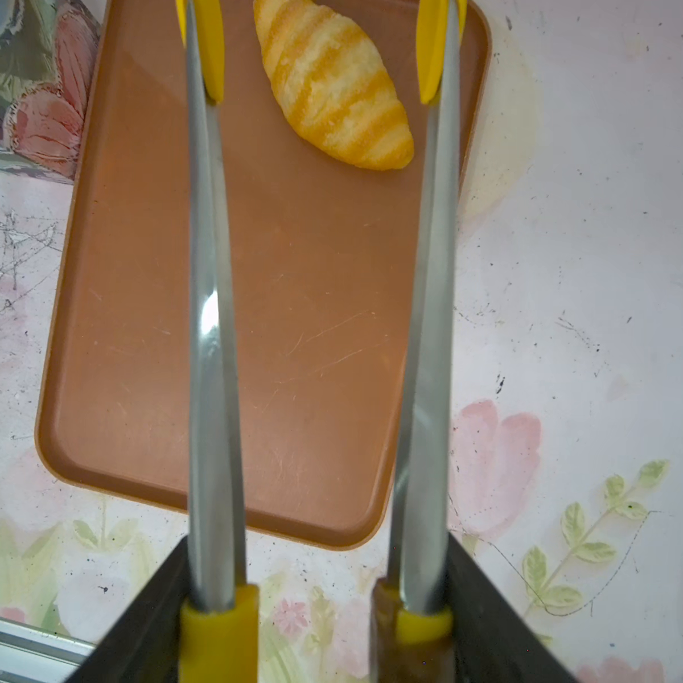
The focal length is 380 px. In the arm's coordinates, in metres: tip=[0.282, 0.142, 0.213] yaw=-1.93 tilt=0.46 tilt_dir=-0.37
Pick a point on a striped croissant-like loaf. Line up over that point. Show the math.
Striped croissant-like loaf: pixel (332, 88)
Going straight down, the gripper lands at: (312, 404)
Error right in the picture ≈ 0.010 m
Error up in the picture ≈ 0.190 m
Picture right, in the arm's axes = (cos(yaw), sin(yaw)) = (cos(-1.93), sin(-1.93)) = (-0.352, -0.936)
Picture up, in the arm's axes = (-sin(yaw), cos(yaw)) = (0.936, -0.352)
Move = error right × picture right + error up × picture up = 0.010 × (-0.352, -0.936) + 0.190 × (0.936, -0.352) = (0.174, -0.076) m
Goal = tip + move = (0.282, 0.142) + (0.174, -0.076) = (0.456, 0.066) m
Distance to move = √(0.174² + (-0.076)²) = 0.190 m
Lined up already (within 0.02 m)? 0.190 ≥ 0.02, so no
